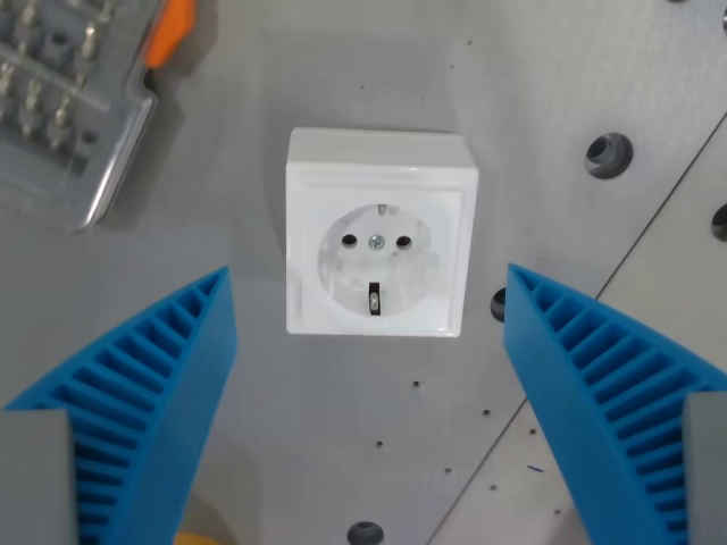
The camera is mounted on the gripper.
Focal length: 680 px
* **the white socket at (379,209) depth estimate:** 22.5 centimeters.
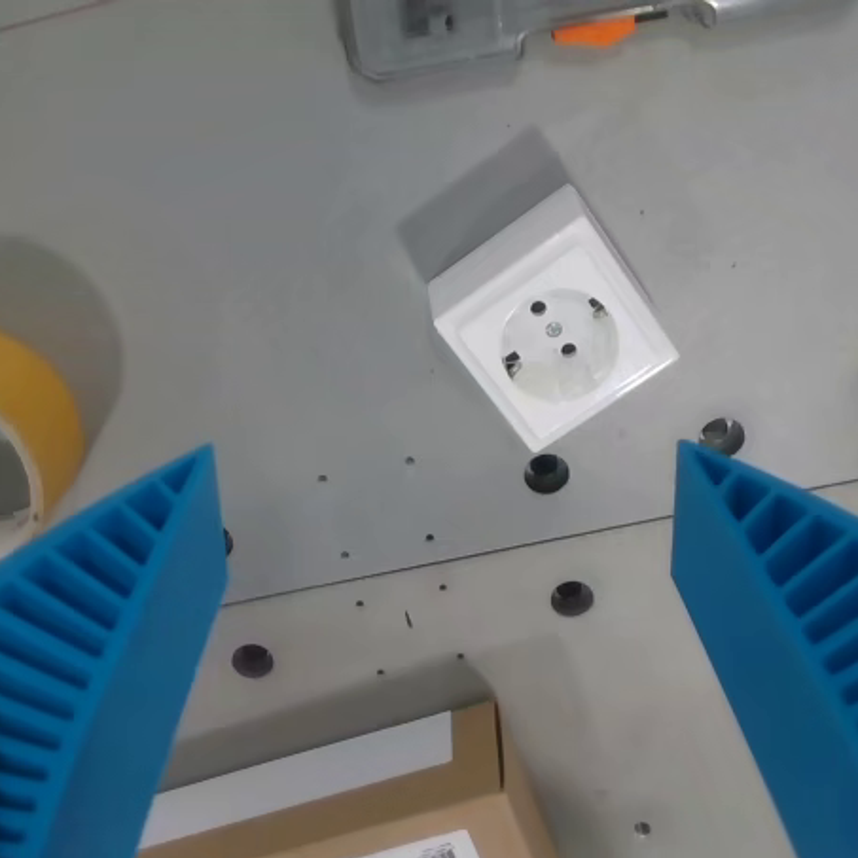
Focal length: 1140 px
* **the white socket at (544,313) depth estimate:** 39.7 centimeters.
